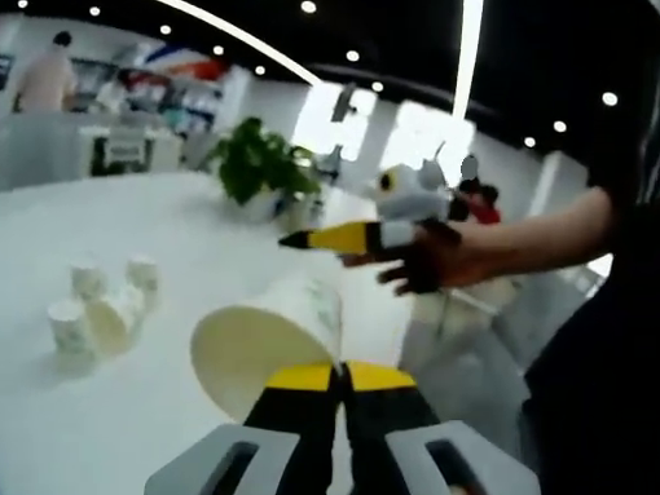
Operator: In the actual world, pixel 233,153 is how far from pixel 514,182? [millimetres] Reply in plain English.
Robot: The vector from pixel 233,153 to pixel 514,182 has a length of 5340 mm.
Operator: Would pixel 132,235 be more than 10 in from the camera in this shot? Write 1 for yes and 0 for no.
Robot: 1
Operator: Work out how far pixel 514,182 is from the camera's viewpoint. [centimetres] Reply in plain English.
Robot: In camera coordinates, pixel 514,182 has a depth of 435.3 cm.
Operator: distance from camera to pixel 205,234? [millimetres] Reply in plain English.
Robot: The distance between the lens and pixel 205,234 is 670 mm.
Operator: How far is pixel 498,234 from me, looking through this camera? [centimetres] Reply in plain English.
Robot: From where the picture was taken, pixel 498,234 is about 27.0 cm away.
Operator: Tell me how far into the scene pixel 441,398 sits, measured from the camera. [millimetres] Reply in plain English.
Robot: The camera is separated from pixel 441,398 by 299 mm.
